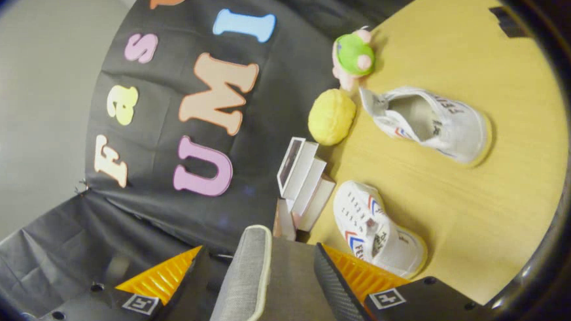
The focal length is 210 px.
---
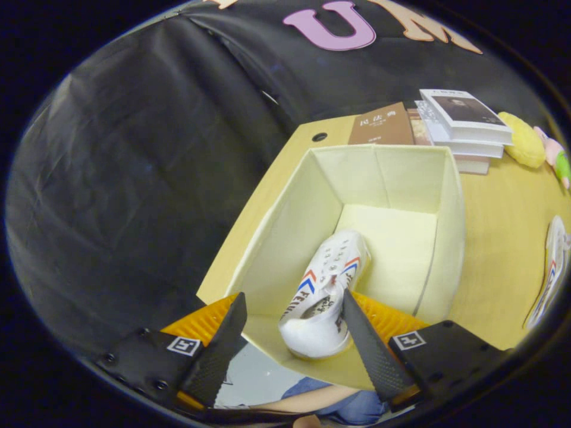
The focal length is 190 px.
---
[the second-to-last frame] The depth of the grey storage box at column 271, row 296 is 0.220 m.
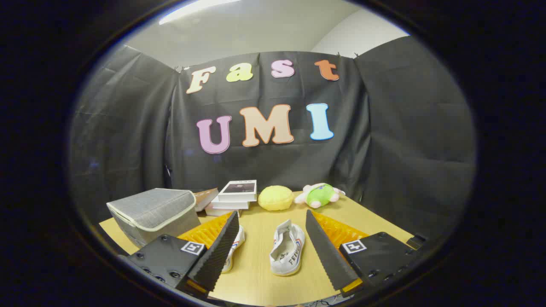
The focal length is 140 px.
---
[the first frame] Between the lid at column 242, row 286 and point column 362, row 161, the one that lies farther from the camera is point column 362, row 161.
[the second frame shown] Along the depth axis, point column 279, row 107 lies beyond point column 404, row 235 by 0.614 m.
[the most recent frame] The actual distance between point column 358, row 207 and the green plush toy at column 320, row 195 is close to 0.195 m.
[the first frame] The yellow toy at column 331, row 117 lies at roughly 0.533 m from the camera.
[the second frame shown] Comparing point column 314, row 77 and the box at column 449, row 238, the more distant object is point column 314, row 77.
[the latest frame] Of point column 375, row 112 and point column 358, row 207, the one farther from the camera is point column 375, row 112.
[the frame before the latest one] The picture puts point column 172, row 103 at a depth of 0.539 m.
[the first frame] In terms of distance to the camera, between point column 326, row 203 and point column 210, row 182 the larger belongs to point column 210, row 182.
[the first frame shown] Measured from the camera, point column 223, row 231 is 1.147 m away.
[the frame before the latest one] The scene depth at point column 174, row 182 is 0.640 m.
